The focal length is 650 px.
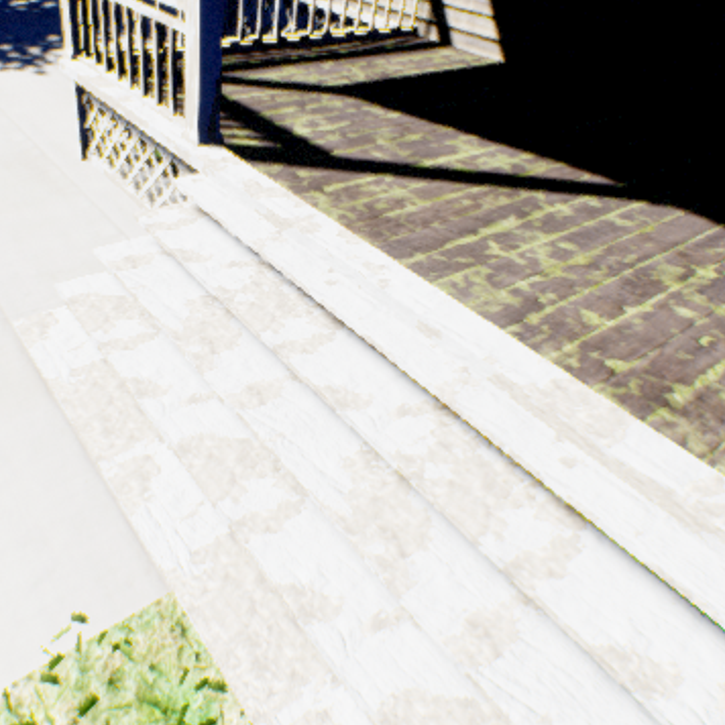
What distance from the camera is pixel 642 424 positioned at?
9.69 ft

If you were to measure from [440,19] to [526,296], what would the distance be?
637cm

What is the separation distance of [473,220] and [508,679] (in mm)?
2803

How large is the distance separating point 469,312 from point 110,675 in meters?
2.32

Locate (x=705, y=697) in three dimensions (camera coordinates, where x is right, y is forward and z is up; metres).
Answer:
(1.07, 2.42, -1.04)

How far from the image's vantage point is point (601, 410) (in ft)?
9.78

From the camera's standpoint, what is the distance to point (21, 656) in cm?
279

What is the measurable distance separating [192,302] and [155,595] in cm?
167

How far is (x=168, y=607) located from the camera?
10.1 feet

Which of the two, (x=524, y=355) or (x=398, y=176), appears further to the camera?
(x=398, y=176)

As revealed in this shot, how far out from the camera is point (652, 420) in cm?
312

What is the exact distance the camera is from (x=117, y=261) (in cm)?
415

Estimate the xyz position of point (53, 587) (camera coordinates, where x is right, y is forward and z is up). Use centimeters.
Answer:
(-145, 304, -104)

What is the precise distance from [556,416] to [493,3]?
688cm

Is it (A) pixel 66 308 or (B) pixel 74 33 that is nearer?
(A) pixel 66 308

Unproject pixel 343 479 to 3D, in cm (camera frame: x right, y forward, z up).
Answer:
(-10, 309, -51)

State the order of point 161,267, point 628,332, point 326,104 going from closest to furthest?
point 628,332, point 161,267, point 326,104

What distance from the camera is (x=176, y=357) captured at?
12.5ft

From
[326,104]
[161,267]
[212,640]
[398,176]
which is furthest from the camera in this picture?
[326,104]

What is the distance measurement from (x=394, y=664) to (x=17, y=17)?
43.1ft

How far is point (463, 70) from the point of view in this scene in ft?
24.9

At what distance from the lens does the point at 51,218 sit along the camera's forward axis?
5.53 m

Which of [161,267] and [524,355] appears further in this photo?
[161,267]
